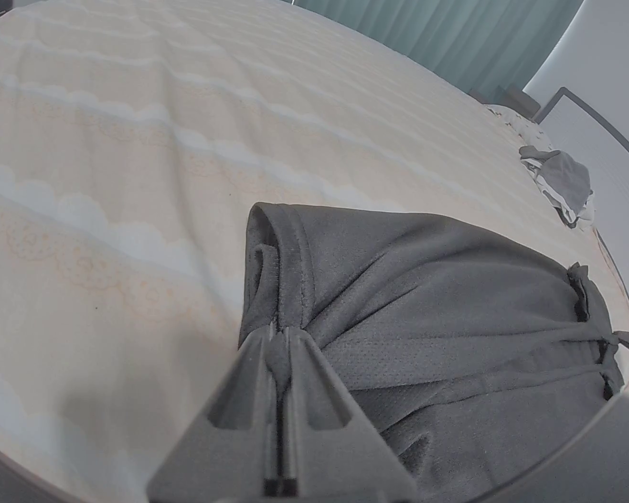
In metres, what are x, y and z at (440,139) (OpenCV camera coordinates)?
(0.190, -0.156, 0.323)

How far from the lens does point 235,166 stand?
128 mm

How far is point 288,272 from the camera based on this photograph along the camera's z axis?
0.103m

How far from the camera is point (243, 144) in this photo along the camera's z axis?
140 millimetres

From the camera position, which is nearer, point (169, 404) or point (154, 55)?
point (169, 404)

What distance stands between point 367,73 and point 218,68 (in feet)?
1.008

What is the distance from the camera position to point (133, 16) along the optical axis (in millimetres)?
186

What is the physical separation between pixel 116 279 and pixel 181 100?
0.440ft

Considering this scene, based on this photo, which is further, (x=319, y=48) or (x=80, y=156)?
(x=319, y=48)

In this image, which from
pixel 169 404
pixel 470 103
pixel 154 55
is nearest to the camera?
pixel 169 404

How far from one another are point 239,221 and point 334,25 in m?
0.996

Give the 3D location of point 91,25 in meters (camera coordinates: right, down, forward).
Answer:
(-0.269, -0.269, 0.145)

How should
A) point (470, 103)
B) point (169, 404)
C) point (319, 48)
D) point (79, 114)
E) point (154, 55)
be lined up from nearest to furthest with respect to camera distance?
point (169, 404), point (79, 114), point (154, 55), point (319, 48), point (470, 103)

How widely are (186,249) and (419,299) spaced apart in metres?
0.119

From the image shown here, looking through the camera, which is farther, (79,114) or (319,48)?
(319,48)

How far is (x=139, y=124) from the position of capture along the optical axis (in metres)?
0.109

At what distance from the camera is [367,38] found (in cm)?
78.5

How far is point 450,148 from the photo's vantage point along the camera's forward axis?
1.056 feet

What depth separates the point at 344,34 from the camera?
60.7 cm

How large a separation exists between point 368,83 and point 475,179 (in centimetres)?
21.5

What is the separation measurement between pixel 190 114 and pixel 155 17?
0.280 m

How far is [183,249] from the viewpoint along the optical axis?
9.2cm

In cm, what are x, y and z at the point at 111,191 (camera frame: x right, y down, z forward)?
(-8.9, -2.3, 8.5)
